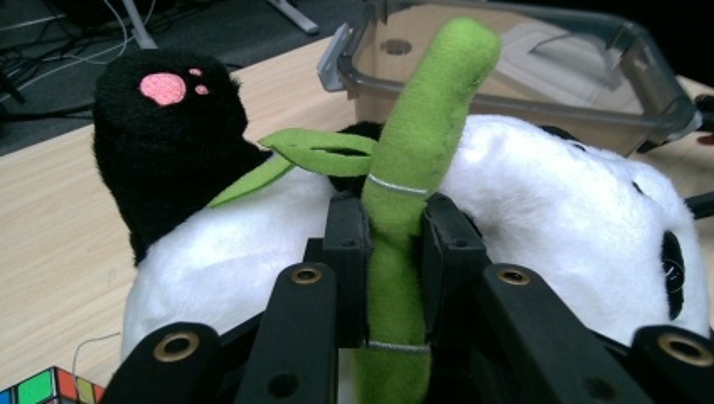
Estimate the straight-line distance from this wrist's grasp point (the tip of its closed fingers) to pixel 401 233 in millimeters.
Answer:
18

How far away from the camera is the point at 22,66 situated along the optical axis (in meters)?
1.645

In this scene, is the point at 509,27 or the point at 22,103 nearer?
the point at 509,27

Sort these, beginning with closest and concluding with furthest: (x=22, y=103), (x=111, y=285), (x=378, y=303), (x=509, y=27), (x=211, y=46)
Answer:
(x=378, y=303)
(x=111, y=285)
(x=509, y=27)
(x=22, y=103)
(x=211, y=46)

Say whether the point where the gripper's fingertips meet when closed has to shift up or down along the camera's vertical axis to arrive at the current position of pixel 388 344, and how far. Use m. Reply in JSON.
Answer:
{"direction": "down", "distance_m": 0.028}

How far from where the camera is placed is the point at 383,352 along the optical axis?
3.63 inches

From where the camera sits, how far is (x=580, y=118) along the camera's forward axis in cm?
22.6

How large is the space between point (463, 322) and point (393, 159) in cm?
4.1

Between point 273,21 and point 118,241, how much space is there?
1986 mm

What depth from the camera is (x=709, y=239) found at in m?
0.325

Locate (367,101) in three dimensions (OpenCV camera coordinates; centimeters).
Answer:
(0.8, -7.7, 28.0)

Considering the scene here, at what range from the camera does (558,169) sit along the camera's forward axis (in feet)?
0.312

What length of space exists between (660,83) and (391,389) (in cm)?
30.1

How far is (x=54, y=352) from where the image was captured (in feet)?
0.847

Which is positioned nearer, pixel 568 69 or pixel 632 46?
pixel 632 46

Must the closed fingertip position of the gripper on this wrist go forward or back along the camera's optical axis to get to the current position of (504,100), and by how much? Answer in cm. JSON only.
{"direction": "forward", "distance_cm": 12.0}

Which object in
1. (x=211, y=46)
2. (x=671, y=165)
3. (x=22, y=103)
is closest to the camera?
(x=671, y=165)

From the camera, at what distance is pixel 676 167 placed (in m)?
0.383

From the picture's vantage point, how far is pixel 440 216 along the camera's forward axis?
0.089 metres

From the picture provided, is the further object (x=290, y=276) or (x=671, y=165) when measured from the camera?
(x=671, y=165)

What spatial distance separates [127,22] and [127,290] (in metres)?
2.149

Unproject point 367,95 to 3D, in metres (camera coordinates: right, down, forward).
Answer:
(0.008, -0.076, 0.258)

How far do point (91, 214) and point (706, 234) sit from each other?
0.562m

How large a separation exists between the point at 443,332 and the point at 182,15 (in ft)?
7.907

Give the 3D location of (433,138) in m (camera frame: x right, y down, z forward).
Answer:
(0.019, -0.015, 0.089)

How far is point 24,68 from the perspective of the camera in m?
1.639

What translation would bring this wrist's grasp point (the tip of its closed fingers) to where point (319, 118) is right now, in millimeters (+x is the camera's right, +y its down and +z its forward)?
(-54, -106, 315)
